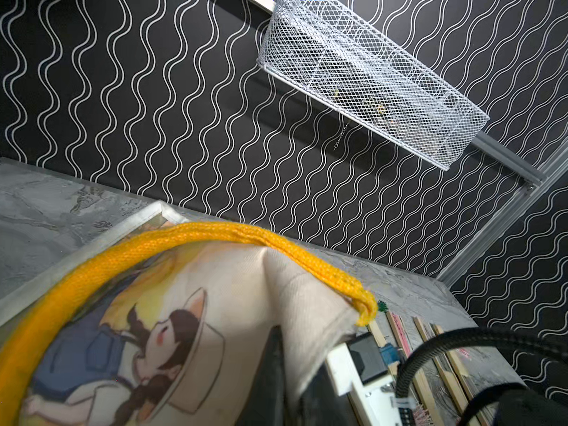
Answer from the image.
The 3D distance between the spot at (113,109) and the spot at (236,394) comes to 48cm.
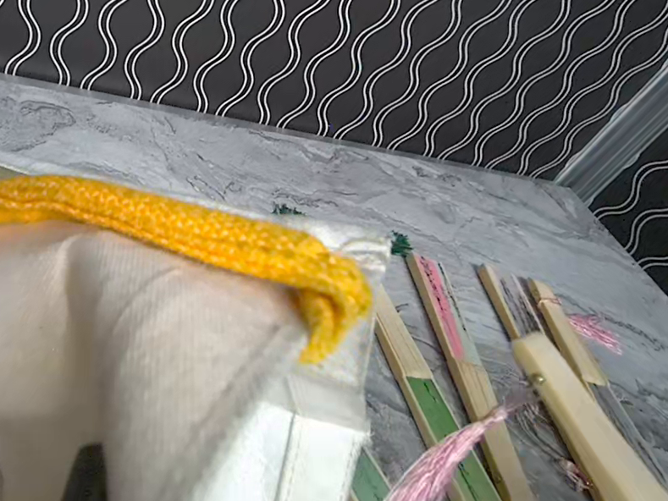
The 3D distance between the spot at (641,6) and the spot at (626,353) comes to 34cm.
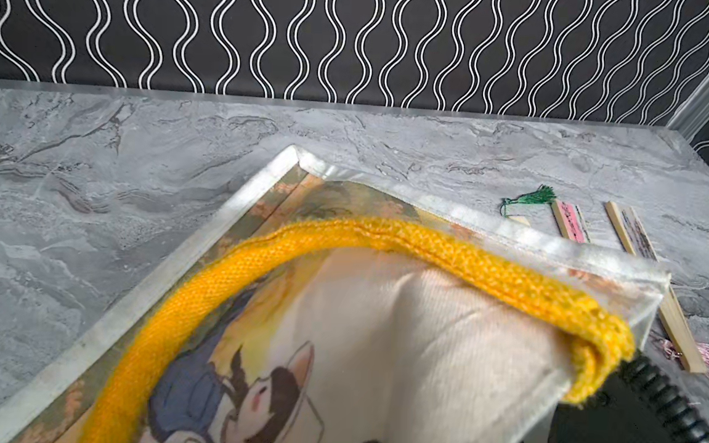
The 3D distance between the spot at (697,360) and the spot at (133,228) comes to 55cm.
